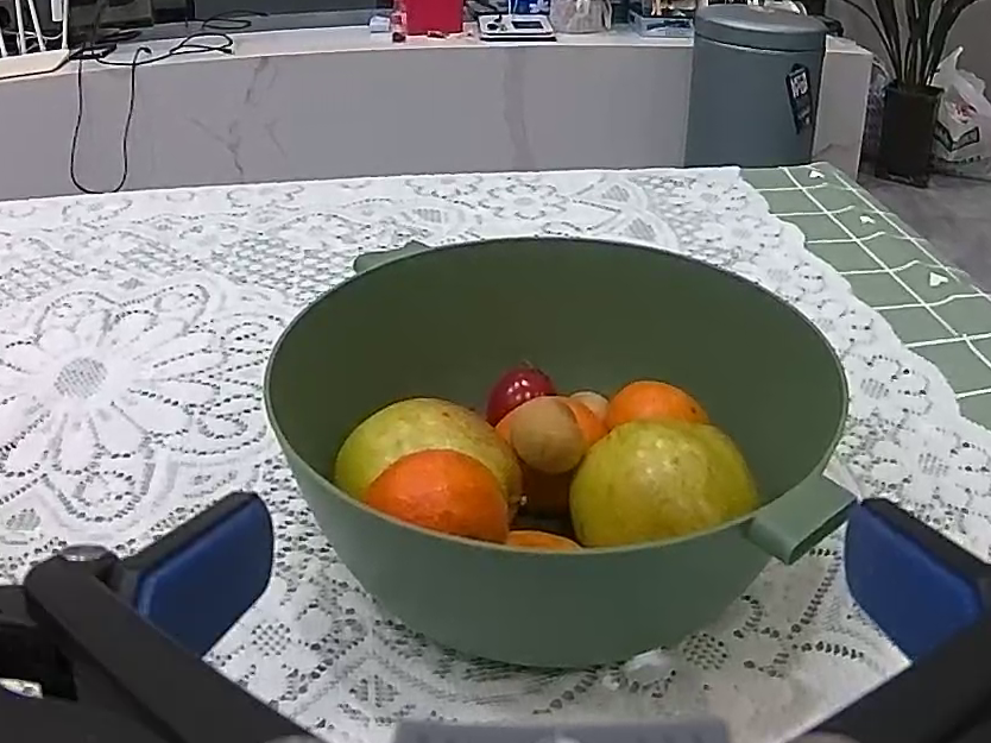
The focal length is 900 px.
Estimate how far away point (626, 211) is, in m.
0.645
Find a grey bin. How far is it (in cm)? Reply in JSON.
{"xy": [756, 57], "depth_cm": 153.3}
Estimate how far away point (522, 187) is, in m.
0.682
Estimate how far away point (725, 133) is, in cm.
162.7
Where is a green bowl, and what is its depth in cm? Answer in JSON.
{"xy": [605, 314], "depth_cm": 39.3}
